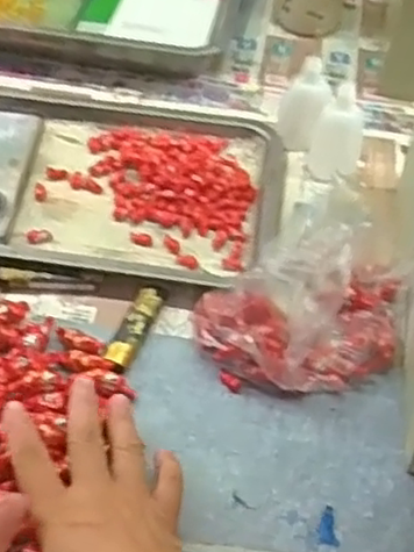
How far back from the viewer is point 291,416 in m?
0.51

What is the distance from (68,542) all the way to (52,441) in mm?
89

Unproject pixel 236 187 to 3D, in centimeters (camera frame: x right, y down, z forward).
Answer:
(2.4, -7.1, 65.6)

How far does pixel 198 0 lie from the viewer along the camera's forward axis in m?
0.87

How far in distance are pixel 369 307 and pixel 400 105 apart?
282 mm

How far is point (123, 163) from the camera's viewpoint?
0.68 metres

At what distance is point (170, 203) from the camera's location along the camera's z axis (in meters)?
0.64

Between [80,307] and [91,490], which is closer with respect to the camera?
[91,490]

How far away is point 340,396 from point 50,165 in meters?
0.31

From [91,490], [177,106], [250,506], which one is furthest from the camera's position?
[177,106]

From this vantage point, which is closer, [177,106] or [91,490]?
[91,490]

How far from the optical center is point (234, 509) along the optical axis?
458mm

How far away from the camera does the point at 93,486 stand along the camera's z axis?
16.26 inches

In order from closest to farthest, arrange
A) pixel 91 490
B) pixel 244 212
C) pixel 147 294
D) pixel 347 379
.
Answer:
pixel 91 490, pixel 347 379, pixel 147 294, pixel 244 212

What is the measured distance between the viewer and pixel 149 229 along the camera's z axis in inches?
24.66

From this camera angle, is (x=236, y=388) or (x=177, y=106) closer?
(x=236, y=388)

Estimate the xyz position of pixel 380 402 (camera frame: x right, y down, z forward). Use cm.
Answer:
(11.6, 8.5, 52.6)

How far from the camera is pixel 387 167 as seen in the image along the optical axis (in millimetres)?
706

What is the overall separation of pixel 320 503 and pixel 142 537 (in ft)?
0.41

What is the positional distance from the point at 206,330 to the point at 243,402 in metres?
0.05

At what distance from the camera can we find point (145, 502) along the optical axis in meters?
0.42

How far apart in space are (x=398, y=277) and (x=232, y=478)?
0.637ft

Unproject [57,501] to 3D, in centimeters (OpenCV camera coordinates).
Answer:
(-7.7, 11.7, 39.7)
